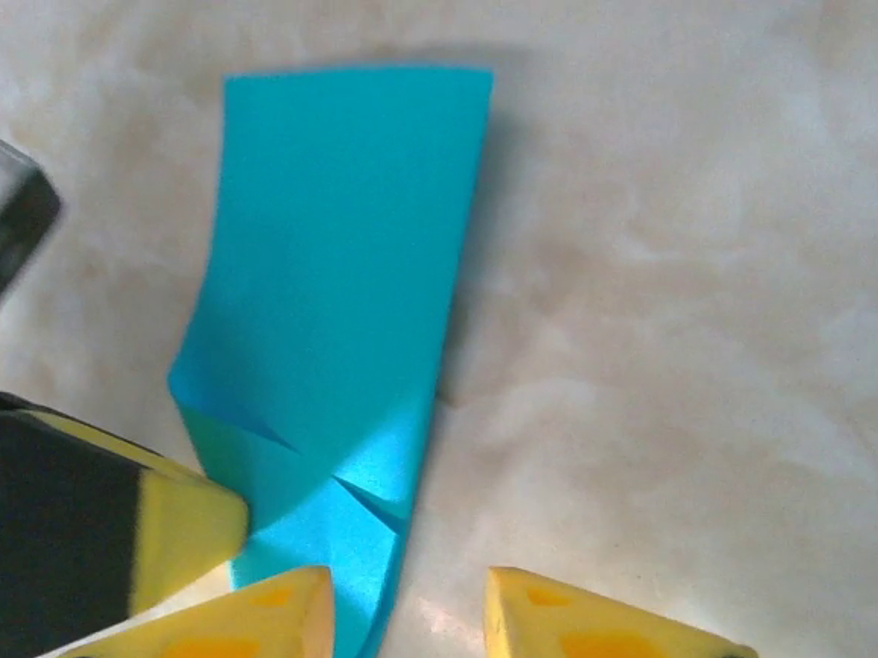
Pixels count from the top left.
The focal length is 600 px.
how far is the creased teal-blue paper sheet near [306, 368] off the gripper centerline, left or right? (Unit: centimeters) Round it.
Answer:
3 cm left
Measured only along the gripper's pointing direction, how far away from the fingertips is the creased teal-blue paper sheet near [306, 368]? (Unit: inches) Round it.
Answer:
3 in
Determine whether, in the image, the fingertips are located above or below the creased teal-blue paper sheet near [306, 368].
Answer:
below
